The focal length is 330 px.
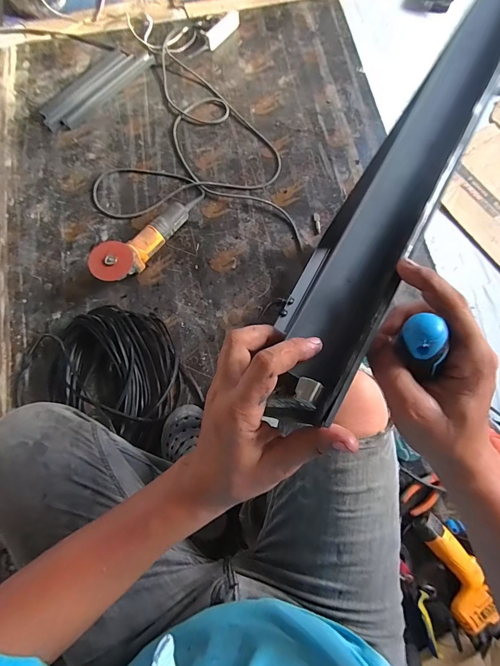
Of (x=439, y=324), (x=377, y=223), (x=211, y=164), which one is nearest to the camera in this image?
(x=439, y=324)

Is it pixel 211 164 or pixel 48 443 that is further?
pixel 211 164

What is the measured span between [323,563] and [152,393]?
21.18 inches

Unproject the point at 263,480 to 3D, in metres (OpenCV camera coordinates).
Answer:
(0.009, 0.103, 0.232)

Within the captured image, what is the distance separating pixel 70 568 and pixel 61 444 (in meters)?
0.170

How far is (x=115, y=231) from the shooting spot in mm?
922

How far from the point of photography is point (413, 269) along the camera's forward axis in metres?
0.223

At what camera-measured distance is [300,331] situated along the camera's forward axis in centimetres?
24.0

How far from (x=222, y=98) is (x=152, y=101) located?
0.218 meters

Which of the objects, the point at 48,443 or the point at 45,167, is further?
the point at 45,167

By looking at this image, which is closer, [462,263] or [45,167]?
[462,263]

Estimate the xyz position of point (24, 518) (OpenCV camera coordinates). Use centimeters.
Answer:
(-24.4, 20.1, 36.1)

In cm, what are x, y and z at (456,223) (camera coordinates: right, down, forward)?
(55.8, -29.6, 90.1)

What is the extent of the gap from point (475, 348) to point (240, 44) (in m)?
1.296

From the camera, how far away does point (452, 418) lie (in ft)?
0.706

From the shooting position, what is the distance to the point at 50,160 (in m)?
0.974

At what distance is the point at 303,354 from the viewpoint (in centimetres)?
22.2

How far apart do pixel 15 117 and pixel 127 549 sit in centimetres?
128.2

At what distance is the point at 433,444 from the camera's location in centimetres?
22.6

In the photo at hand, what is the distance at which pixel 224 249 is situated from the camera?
895mm

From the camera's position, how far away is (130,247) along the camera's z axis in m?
0.821

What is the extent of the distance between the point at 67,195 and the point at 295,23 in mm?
935

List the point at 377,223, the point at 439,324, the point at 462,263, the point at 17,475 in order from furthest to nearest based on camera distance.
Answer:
1. the point at 462,263
2. the point at 17,475
3. the point at 377,223
4. the point at 439,324
